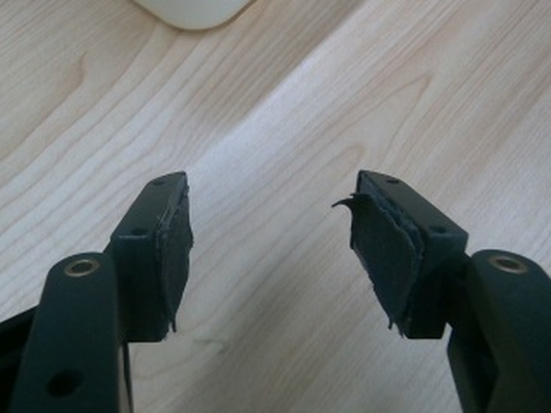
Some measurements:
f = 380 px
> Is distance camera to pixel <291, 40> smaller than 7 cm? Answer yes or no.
No.
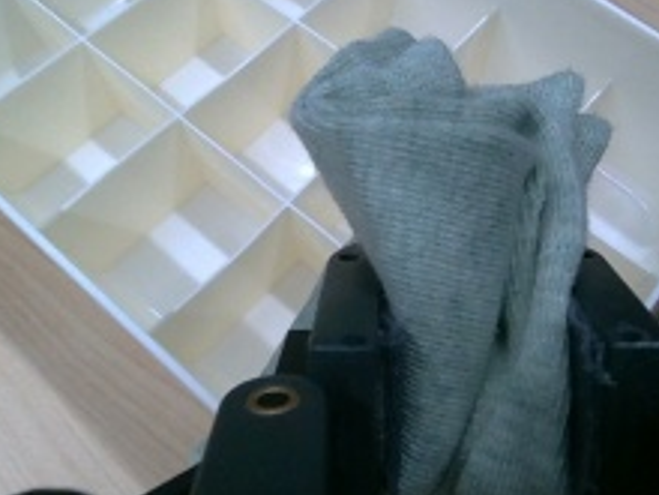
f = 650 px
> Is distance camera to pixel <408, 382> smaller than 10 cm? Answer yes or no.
Yes.
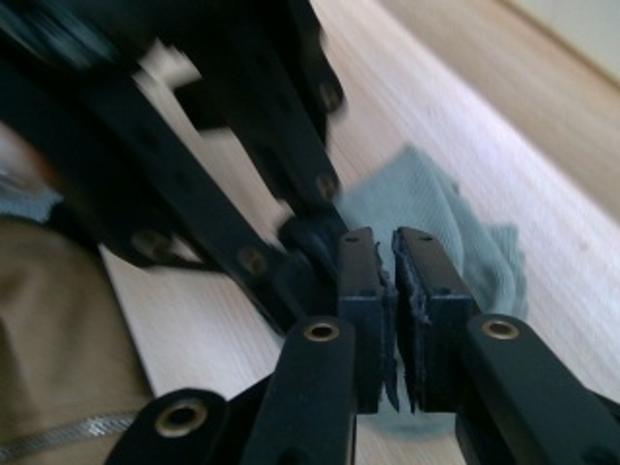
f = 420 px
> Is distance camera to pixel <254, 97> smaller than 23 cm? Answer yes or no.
Yes.
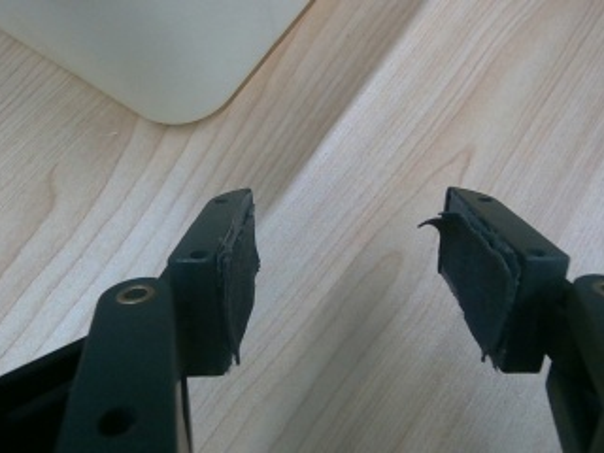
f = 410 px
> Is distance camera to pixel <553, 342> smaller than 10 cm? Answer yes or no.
Yes.
